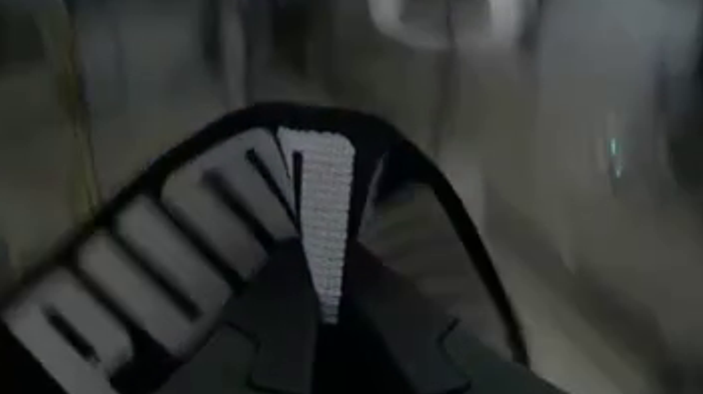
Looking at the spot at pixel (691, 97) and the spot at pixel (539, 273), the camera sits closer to the spot at pixel (539, 273).
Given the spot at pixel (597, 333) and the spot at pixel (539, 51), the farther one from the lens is the spot at pixel (539, 51).
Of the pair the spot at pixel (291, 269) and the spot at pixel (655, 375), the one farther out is the spot at pixel (655, 375).
